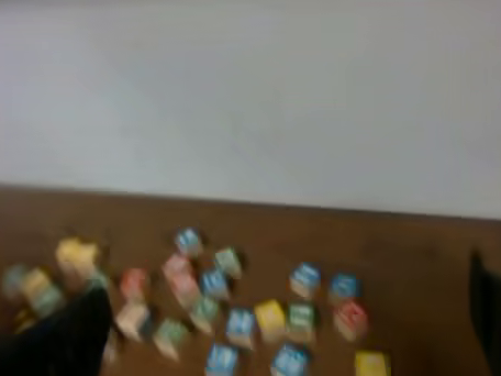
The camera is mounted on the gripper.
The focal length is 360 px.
Someone told to hand over the right one of the yellow block at (375,360) and the white picture cube at (240,321), as seen in this photo, gives the yellow block at (375,360). Was that wrong?
=> no
Between the yellow block at (375,360) and the white picture cube at (240,321), which has the larger pixel column number, counting from the image's left edge: the yellow block at (375,360) or the white picture cube at (240,321)?
=> the yellow block
